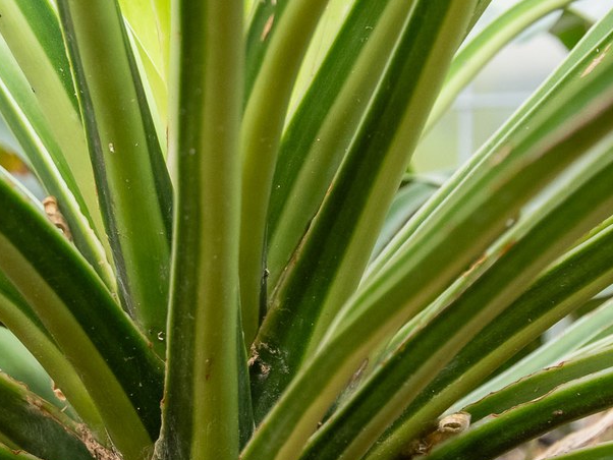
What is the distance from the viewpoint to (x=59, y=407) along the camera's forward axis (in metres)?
0.56

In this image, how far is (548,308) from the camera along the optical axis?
523 millimetres

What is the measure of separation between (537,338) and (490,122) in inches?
72.2

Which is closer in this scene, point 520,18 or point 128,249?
point 128,249

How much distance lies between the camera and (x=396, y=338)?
605mm

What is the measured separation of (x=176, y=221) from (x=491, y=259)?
0.39 ft

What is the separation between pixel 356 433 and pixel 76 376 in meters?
0.14

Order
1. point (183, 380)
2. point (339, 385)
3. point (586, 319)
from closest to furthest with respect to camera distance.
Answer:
point (339, 385), point (183, 380), point (586, 319)

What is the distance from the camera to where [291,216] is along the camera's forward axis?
0.54m

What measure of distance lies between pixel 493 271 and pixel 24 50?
0.32m

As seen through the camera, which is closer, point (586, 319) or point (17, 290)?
point (17, 290)

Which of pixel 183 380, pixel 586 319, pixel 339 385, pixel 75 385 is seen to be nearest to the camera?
pixel 339 385

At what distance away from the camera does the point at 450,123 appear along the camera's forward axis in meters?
2.43

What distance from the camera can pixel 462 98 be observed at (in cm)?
239

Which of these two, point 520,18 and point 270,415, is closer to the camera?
point 270,415

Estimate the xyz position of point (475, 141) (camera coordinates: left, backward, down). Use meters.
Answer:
(-0.36, -2.38, -0.19)

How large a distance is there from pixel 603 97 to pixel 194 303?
18cm

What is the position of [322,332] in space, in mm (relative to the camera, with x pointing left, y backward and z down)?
(-7, -519, 50)

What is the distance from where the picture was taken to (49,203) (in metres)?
0.59

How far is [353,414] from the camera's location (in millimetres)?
467

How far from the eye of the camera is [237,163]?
1.27 ft

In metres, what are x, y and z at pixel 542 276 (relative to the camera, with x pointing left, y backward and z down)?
(-0.11, -0.52, 0.02)

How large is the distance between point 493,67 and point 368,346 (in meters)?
2.12
